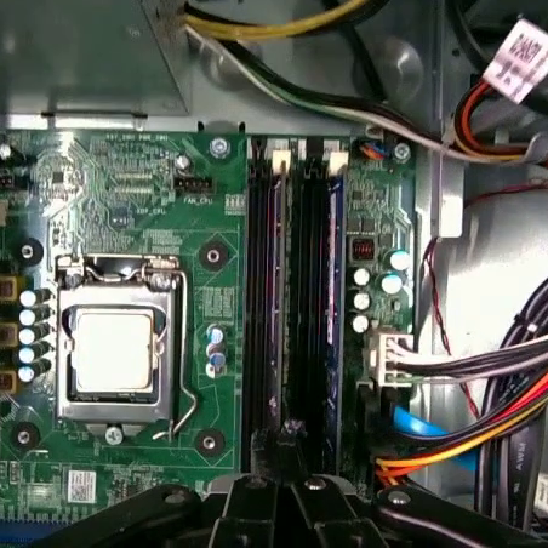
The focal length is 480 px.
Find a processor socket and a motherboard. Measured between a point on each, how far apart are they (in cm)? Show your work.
Processor socket: at (115, 348), depth ≈ 18.8 cm
Motherboard: at (127, 198), depth ≈ 19.4 cm
Difference across the image ≈ 6.0 cm
Depth difference = 19.4 − 18.8 = 0.6 cm
Distance = √(difference across the image² + depth difference²) = √(6.0² + 0.6²) = 6.0 cm
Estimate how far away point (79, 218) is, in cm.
19.4
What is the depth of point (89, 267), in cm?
19.1
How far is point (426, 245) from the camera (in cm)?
20.2
